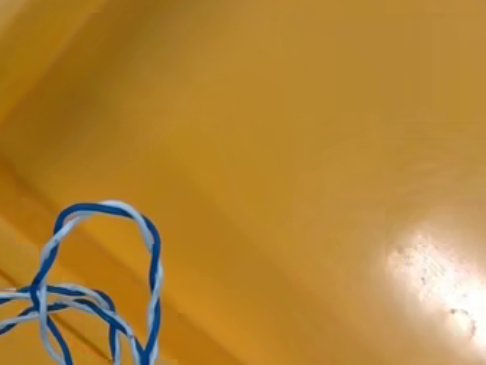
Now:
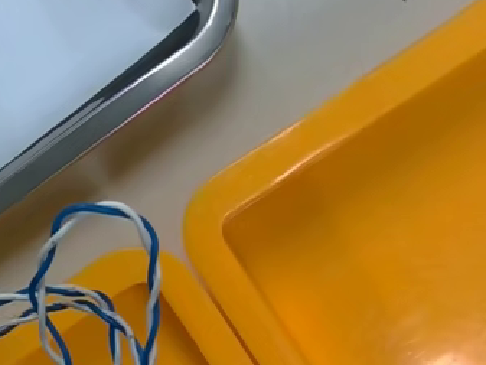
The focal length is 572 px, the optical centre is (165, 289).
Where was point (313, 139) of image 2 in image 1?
out of view
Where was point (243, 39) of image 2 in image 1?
out of view
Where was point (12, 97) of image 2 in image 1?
out of view
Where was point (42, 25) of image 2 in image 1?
out of view
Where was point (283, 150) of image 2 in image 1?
out of view
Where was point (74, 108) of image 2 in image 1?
out of view
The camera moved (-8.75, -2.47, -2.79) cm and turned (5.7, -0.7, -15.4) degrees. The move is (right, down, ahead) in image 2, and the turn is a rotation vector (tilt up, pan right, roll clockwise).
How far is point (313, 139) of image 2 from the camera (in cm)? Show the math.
In image 1: out of view, so can't triangulate
Depth by eye: about 21.9 cm
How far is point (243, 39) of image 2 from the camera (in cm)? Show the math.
In image 1: out of view, so can't triangulate
Depth by eye: about 27.8 cm
